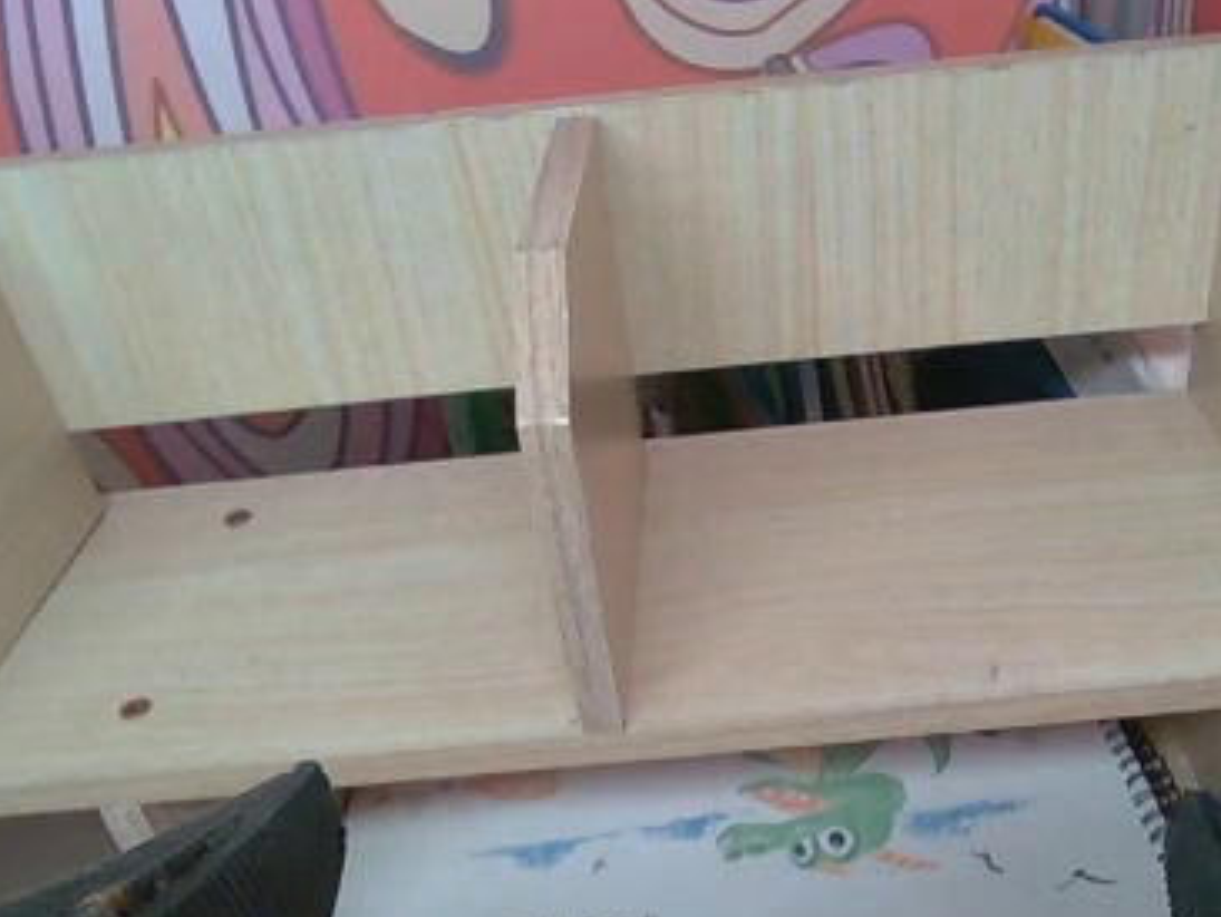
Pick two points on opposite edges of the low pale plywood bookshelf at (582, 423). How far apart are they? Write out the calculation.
Real size ≈ 18.1 cm
Edges: (582, 105), (582, 761)
Apparent size = 761 - 105 = 656 px
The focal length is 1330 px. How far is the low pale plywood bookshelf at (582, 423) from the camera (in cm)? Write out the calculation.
Depth = focal length · real size / apparent size = 1330 · 18.1 / 656 = 36.7 cm
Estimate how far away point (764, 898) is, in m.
0.43
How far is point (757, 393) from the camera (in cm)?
67.1
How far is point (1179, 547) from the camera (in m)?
0.37
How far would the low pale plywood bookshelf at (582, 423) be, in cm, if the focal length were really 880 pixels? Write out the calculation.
Depth = focal length · real size / apparent size = 880 · 18.1 / 656 = 24.3 cm
